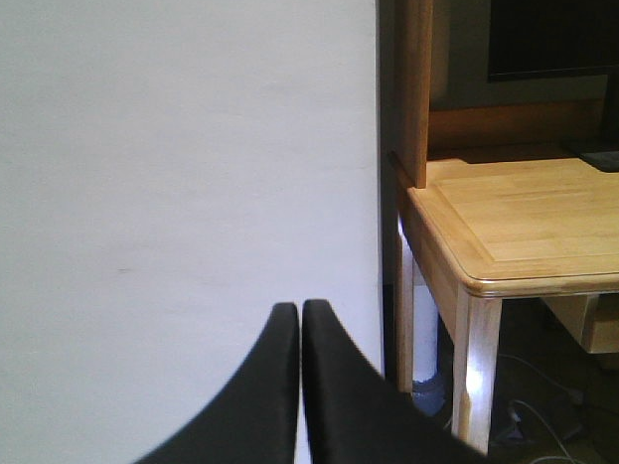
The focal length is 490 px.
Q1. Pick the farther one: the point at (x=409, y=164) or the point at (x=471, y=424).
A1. point at (x=409, y=164)

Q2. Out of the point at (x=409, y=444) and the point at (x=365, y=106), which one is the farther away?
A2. point at (x=365, y=106)

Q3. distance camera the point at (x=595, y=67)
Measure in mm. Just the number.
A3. 822

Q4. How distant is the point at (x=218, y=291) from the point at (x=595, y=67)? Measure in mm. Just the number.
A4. 744

